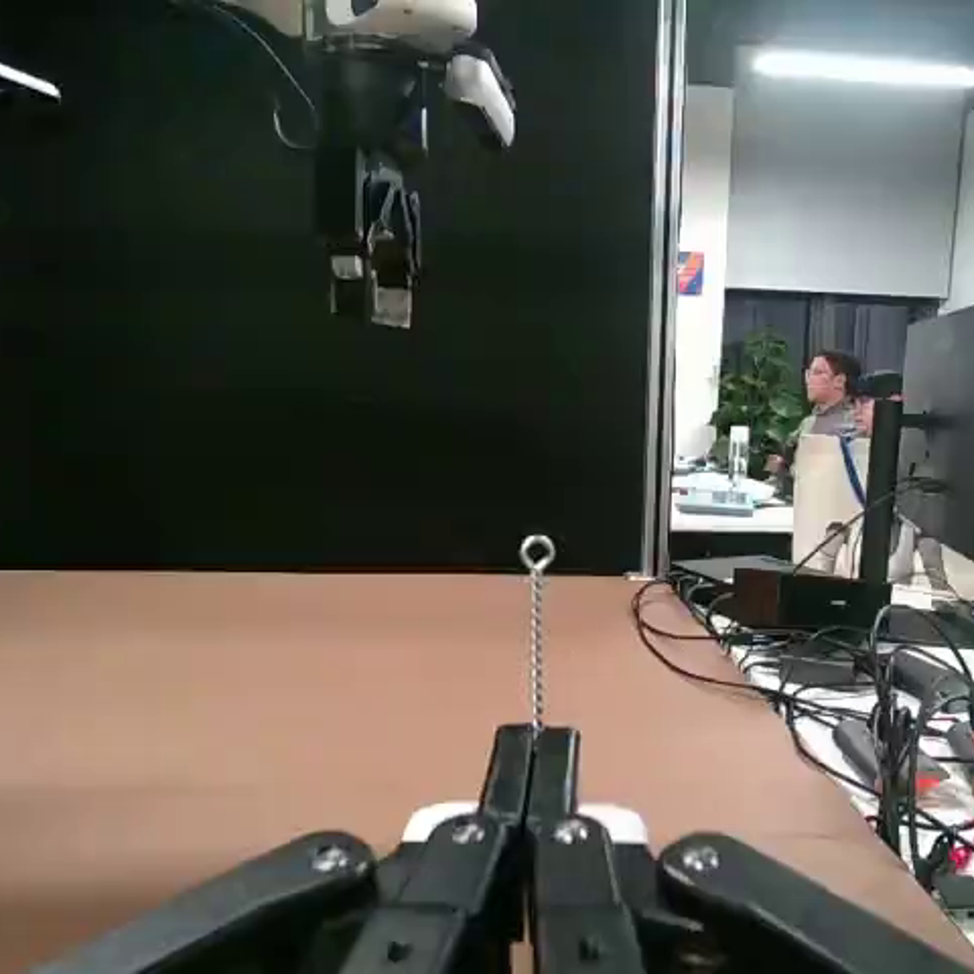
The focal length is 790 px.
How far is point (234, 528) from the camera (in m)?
1.316
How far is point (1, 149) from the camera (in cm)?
120.7
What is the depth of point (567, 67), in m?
1.239
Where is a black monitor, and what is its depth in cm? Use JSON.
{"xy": [968, 356], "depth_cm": 100.0}
